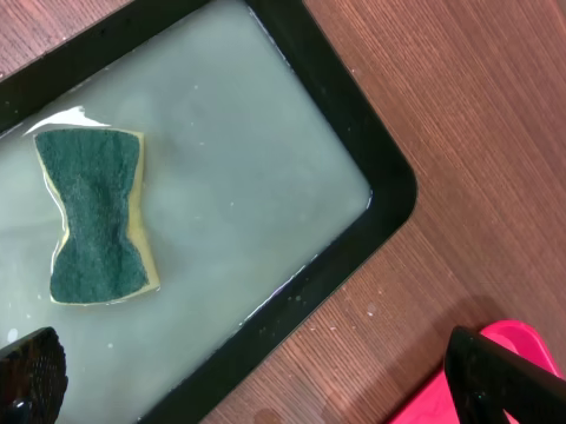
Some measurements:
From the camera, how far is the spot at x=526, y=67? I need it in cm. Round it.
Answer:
Approximately 34 centimeters.
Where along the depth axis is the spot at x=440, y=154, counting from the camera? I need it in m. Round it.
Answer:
Approximately 0.31 meters.
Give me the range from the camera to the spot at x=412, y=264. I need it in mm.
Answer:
Approximately 294 millimeters.
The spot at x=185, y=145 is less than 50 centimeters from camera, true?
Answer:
Yep.
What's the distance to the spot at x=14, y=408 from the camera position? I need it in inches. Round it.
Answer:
Approximately 3 inches.
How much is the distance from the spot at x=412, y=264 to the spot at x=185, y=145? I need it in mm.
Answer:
Approximately 186 millimeters.
